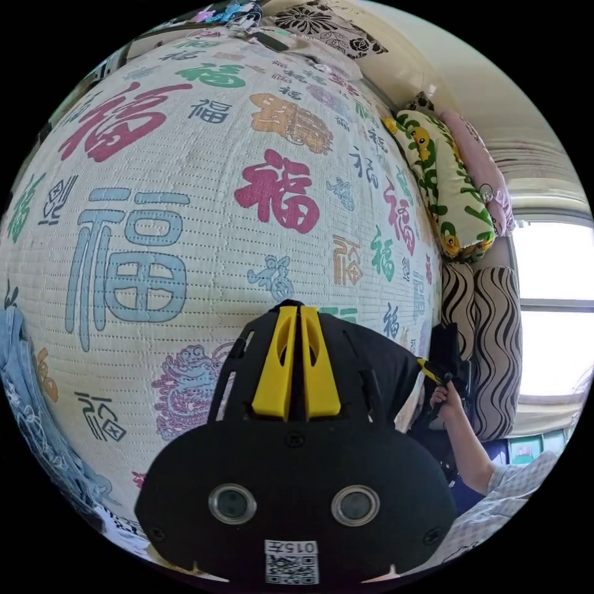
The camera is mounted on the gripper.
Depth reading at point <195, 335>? Roughly 17.2 centimeters.
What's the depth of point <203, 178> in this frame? That's 16.8 centimeters.
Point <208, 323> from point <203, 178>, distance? About 18.5 centimeters.
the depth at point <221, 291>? About 19.0 centimeters.
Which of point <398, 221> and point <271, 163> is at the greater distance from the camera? Point <398, 221> is deeper.
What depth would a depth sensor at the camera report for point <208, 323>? I'd estimate 18.1 centimeters.
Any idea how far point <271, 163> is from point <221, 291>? Roughly 21.4 centimeters in a straight line.
